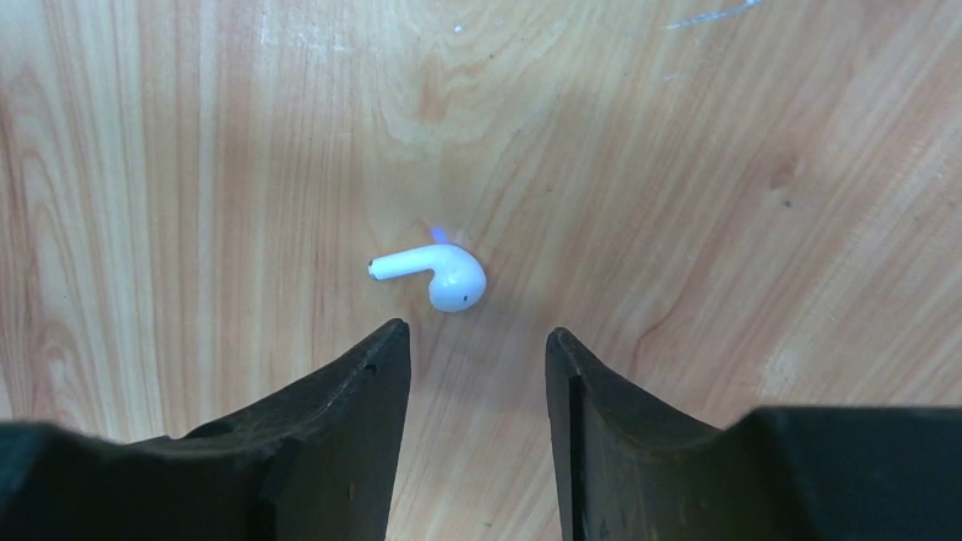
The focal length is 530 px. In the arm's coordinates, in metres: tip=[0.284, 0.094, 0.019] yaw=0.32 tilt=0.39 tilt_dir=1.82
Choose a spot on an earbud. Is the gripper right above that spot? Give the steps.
Earbud: pixel (460, 279)
Going straight down, the gripper lands at: (476, 322)
Error right in the picture ≈ -0.003 m
Error up in the picture ≈ 0.017 m
Picture right, in the arm's axes = (cos(yaw), sin(yaw)) = (cos(0.32), sin(0.32)) = (0.949, 0.315)
Picture up, in the arm's axes = (-sin(yaw), cos(yaw)) = (-0.315, 0.949)
Move = error right * picture right + error up * picture up = -0.003 * (0.949, 0.315) + 0.017 * (-0.315, 0.949) = (-0.008, 0.015) m
Goal = tip + move = (0.284, 0.094) + (-0.008, 0.015) = (0.276, 0.109) m
Distance to move = sqrt((-0.008)^2 + 0.015^2) = 0.017 m
Lined up (within 0.02 m)? 0.017 < 0.02, so yes
